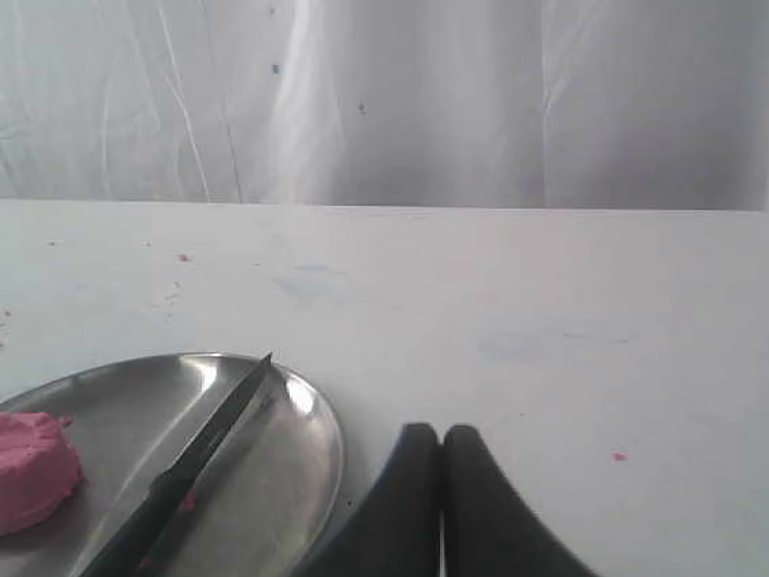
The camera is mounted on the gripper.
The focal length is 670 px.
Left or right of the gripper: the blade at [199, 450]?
Left.

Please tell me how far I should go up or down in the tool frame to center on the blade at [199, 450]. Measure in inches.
5.8 in down.

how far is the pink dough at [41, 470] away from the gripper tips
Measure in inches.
12.7 in.

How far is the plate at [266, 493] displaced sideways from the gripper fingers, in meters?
0.088 m to the left.

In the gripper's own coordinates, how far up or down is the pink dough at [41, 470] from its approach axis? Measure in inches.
5.5 in down.

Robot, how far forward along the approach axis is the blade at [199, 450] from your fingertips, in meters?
0.237 m.

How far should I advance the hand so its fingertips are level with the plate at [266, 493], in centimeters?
20.2 cm.

